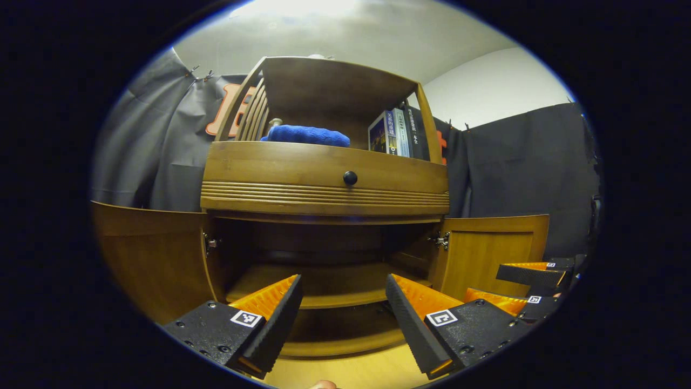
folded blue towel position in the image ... column 307, row 135
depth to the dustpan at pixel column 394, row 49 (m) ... Not visible
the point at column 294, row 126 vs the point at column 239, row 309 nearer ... point at column 239, row 309
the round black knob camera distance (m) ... 0.313
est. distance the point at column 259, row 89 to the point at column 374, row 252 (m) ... 0.867
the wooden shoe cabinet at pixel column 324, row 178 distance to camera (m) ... 0.313
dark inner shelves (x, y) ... column 318, row 286
